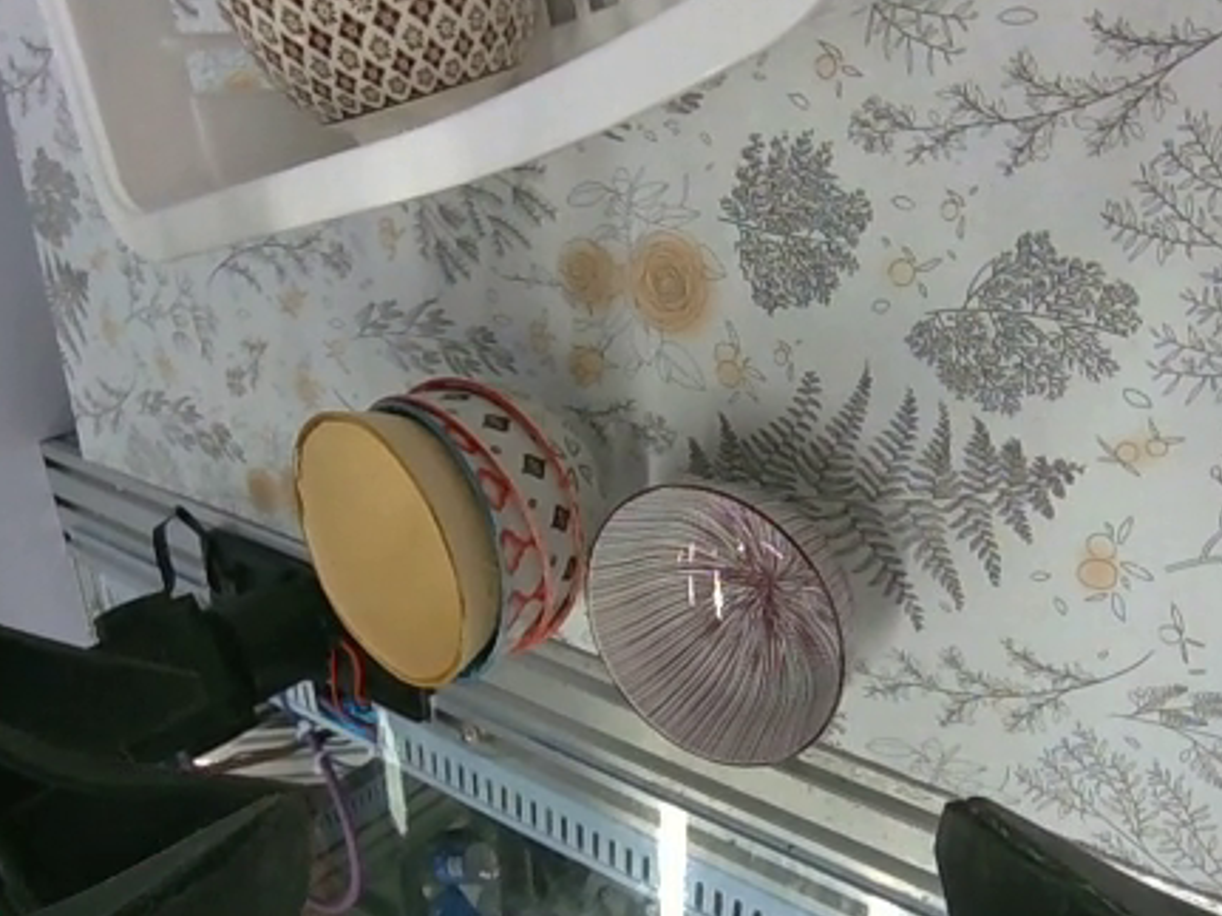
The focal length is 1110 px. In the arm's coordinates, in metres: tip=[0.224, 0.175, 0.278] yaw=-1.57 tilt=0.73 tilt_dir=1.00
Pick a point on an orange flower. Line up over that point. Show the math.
Orange flower: pixel (676, 296)
Where the gripper would land: (1160, 324)
Error right in the picture: about -0.179 m
Error up in the picture: about -0.016 m, after correcting for the viewing angle (in raw pixels, the point is above the landing spot)
Picture right, in the arm's axes = (cos(yaw), sin(yaw)) = (cos(-1.57), sin(-1.57)) = (0.001, -1.000)
Picture up, in the arm's axes = (-sin(yaw), cos(yaw)) = (1.000, 0.001)
Move = error right * picture right + error up * picture up = -0.179 * (0.001, -1.000) + (-0.016) * (1.000, 0.001) = (-0.016, 0.179) m
New position = tip + move = (0.224, 0.175) + (-0.016, 0.179) = (0.208, 0.354) m
Length of the move = sqrt((-0.016)^2 + 0.179^2) = 0.180 m
Lined up already (within 0.02 m)? 0.180 >= 0.02, so no
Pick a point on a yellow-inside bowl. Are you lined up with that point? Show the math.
Yellow-inside bowl: pixel (392, 514)
Where the gripper would land: (1160, 324)
Error right in the picture: about -0.235 m
Error up in the picture: about -0.086 m
Picture right, in the arm's axes = (cos(yaw), sin(yaw)) = (cos(-1.57), sin(-1.57)) = (0.001, -1.000)
Picture up, in the arm's axes = (-sin(yaw), cos(yaw)) = (1.000, 0.001)
Move = error right * picture right + error up * picture up = -0.235 * (0.001, -1.000) + (-0.086) * (1.000, 0.001) = (-0.086, 0.235) m
New position = tip + move = (0.224, 0.175) + (-0.086, 0.235) = (0.138, 0.410) m
Length of the move = sqrt((-0.086)^2 + 0.235^2) = 0.250 m
Lined up (within 0.02 m)? 0.250 >= 0.02, so no
